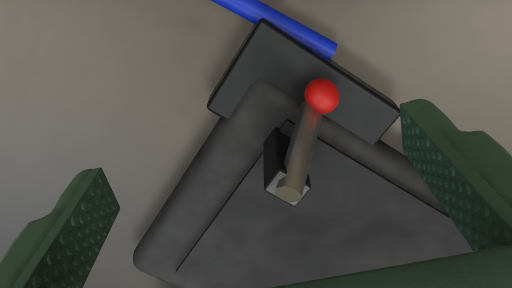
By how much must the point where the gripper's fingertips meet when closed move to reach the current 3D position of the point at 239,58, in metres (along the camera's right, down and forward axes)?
(-0.010, -0.067, 0.139)

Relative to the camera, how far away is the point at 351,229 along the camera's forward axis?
34.5 centimetres

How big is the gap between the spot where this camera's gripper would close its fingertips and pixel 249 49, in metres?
0.154

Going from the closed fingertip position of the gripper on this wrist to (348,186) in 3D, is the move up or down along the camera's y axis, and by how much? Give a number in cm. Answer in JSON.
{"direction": "down", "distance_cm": 2.9}

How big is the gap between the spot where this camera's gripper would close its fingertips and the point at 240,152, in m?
0.167

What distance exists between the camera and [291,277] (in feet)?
1.216

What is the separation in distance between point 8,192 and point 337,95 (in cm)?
30.9

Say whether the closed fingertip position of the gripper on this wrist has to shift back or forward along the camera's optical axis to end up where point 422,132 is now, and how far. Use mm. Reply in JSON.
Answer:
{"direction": "back", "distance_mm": 29}

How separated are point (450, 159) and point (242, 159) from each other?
22.5 cm

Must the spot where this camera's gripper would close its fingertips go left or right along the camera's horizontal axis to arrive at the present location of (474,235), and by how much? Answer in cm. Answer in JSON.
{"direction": "right", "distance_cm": 5.5}

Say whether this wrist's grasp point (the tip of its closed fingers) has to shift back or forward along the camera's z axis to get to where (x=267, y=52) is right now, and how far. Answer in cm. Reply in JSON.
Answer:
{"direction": "forward", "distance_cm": 13.6}

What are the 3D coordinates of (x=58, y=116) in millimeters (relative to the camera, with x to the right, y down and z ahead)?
(-165, -23, 340)

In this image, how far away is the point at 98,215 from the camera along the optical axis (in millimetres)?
142

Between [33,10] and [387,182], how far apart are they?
0.300 m

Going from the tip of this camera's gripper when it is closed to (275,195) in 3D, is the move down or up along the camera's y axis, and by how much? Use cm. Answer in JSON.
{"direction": "down", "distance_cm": 2.7}

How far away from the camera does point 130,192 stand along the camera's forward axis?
1.225 feet

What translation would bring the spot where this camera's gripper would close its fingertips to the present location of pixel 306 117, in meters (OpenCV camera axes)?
(0.037, -0.024, 0.128)

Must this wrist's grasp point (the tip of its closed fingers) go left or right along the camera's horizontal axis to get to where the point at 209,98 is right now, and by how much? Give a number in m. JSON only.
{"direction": "left", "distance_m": 0.034}

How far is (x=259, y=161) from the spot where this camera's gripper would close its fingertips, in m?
0.164

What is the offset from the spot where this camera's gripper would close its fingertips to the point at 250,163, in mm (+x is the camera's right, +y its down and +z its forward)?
(-3, 10, 171)
